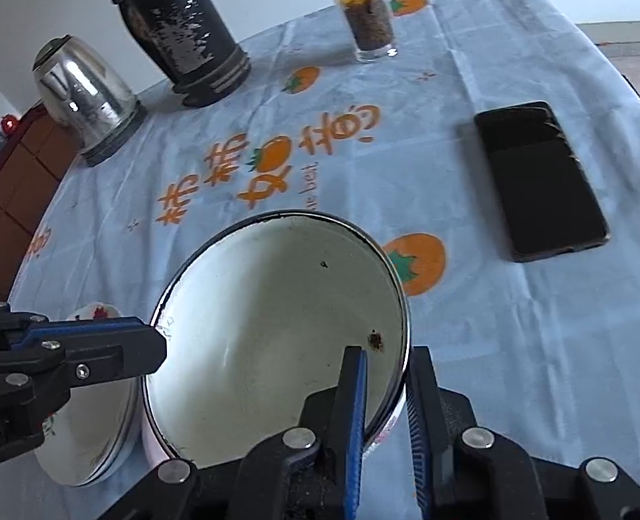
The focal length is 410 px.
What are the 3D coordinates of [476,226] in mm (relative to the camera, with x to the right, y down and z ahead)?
(116, -25, 288)

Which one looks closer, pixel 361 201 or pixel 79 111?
pixel 361 201

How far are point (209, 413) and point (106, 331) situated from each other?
0.06 metres

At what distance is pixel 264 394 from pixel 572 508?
0.14 meters

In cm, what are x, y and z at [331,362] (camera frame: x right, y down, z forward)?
(0.4, 4.3, 16.7)

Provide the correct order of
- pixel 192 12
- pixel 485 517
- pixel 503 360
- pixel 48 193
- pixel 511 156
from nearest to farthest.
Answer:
pixel 485 517 → pixel 503 360 → pixel 511 156 → pixel 192 12 → pixel 48 193

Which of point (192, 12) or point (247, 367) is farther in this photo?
point (192, 12)

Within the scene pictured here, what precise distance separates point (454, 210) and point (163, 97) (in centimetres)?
66.1

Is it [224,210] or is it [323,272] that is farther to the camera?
[224,210]

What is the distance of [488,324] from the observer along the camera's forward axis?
0.24 m

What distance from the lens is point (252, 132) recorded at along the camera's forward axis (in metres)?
0.48

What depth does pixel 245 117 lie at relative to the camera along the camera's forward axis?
0.52 meters

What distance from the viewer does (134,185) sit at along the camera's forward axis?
554 mm

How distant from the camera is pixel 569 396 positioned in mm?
198

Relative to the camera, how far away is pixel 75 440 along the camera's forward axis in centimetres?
31.9

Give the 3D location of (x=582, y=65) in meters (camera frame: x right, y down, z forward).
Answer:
(0.273, -0.211, 0.331)

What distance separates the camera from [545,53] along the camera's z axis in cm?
36.3

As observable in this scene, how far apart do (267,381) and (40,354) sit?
0.328ft

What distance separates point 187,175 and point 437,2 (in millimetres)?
454

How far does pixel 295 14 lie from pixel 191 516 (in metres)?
1.98

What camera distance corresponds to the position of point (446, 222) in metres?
0.30

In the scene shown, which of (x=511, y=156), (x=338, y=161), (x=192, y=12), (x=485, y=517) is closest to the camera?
(x=485, y=517)

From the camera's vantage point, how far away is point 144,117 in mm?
702
